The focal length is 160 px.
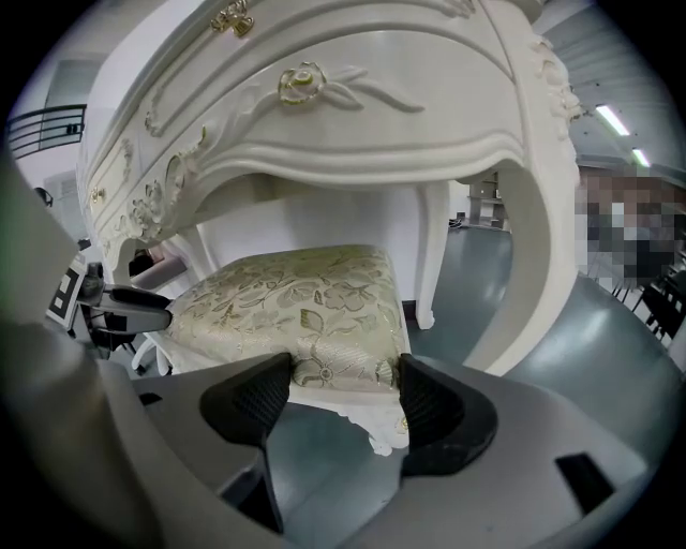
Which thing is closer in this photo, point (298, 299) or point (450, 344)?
point (298, 299)

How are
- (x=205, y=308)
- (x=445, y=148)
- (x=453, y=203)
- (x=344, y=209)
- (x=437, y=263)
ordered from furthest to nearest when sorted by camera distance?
(x=453, y=203), (x=344, y=209), (x=437, y=263), (x=205, y=308), (x=445, y=148)

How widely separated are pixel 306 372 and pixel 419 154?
0.139 meters

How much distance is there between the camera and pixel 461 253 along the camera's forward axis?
122.2 centimetres

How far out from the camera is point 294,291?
127 mm

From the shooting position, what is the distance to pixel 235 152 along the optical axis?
0.081m

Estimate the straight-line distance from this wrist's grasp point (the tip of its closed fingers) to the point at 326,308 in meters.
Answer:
0.031

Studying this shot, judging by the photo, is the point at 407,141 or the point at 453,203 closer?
the point at 407,141

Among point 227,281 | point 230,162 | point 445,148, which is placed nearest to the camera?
point 445,148

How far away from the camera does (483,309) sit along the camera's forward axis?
61.0 centimetres

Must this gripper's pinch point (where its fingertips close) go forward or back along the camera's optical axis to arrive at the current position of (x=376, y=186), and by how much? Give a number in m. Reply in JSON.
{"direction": "back", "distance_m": 0.029}

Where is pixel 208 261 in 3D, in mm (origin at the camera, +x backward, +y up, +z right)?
(-610, 69, -599)

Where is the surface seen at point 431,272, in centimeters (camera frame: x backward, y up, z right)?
(-45.1, 1.0, 27.1)

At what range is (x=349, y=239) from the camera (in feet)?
1.740

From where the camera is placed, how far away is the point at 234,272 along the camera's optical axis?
0.167 m

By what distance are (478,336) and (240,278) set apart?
0.755 m

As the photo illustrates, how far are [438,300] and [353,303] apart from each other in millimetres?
782

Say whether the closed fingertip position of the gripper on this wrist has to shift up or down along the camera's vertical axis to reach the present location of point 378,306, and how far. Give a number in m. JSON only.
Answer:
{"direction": "up", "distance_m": 0.032}

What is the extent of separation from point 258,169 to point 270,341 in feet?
0.371

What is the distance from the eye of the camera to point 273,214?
1.708ft

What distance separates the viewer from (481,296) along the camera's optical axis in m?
0.689

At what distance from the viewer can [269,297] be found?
125mm

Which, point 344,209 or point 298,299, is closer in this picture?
point 298,299

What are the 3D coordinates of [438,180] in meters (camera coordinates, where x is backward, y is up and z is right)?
(-0.068, 0.049, 0.050)

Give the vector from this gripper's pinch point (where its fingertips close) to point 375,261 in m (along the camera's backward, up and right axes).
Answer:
(-0.044, 0.067, 0.039)

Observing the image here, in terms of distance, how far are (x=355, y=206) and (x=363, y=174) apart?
1.434 feet

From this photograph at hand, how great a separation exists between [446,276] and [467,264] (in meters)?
0.309
